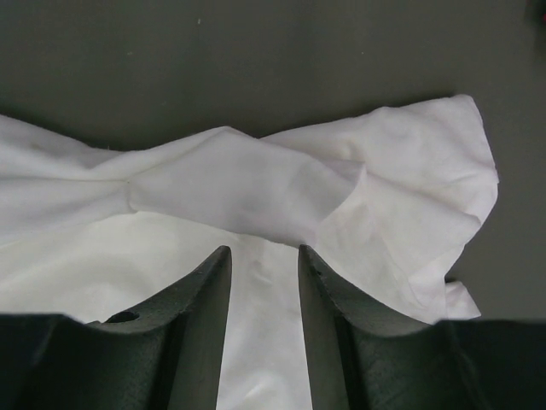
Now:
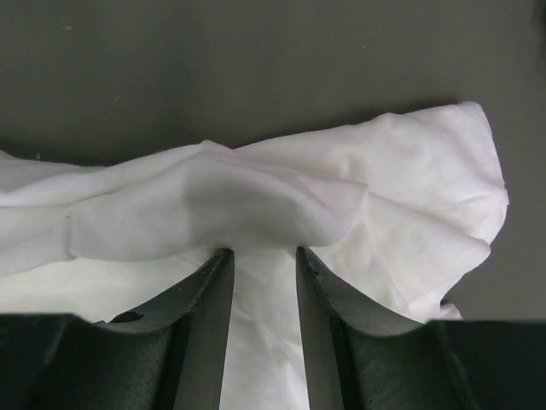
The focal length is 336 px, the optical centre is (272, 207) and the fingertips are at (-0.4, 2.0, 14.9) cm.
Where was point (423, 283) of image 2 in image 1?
[421, 255]
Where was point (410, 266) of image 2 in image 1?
[408, 240]
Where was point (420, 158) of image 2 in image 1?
[412, 143]
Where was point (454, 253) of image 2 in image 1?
[448, 227]
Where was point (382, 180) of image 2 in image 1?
[379, 162]
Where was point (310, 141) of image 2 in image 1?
[314, 131]
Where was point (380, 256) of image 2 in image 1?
[379, 232]
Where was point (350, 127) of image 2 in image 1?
[350, 119]
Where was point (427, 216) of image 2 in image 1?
[423, 195]
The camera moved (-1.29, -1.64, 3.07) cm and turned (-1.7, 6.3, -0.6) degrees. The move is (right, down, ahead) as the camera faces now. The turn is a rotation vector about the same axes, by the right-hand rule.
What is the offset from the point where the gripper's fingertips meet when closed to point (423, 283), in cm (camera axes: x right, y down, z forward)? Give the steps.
Match in image 1: (421, 255)
Lens distortion: small
Without the rotation = (421, 255) rotated by (1.7, -6.3, 0.6) degrees = (378, 244)
Disparity in x = 378 − 423 = -45 px
Pixels from centre = 378 − 272 = 106 px
Depth = (focal length × move right − pixels from centre × move ahead) / disparity = (336 × (-1.29) − 106 × 3.07) / (-45) = (-433.44 − 325.42) / (-45) = -758.86 / (-45) = 16.9 cm
Right of the camera = (x − centre x) × depth / focal length = (423 − 272) × 16.9 / 336 = 7.6 cm
Down from the camera = (y − centre y) × depth / focal length = (283 − 207) × 16.9 / 336 = 3.8 cm
Offset = (right, down, depth) − fingertips = (7.6, 3.8, 16.9) − (-0.4, 2.0, 14.9) = (8.0, 1.8, 2.0) cm
Between the fingers? no
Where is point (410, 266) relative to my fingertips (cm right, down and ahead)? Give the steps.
Match in image 1: (408, 240)
Lens distortion: small
Without the rotation = (408, 240) rotated by (1.7, -6.3, 0.6) degrees = (366, 230)
Disparity in x = 366 − 410 = -44 px
Pixels from centre = 366 − 272 = 94 px
Depth = (focal length × move right − pixels from centre × move ahead) / disparity = (336 × (-1.29) − 94 × 3.07) / (-44) = (-433.44 − 288.58) / (-44) = -722.02 / (-44) = 16.4 cm
Right of the camera = (x − centre x) × depth / focal length = (410 − 272) × 16.4 / 336 = 6.7 cm
Down from the camera = (y − centre y) × depth / focal length = (266 − 207) × 16.4 / 336 = 2.9 cm
Offset = (right, down, depth) − fingertips = (6.7, 2.9, 16.4) − (-0.4, 2.0, 14.9) = (7.1, 0.9, 1.5) cm
Between the fingers? no
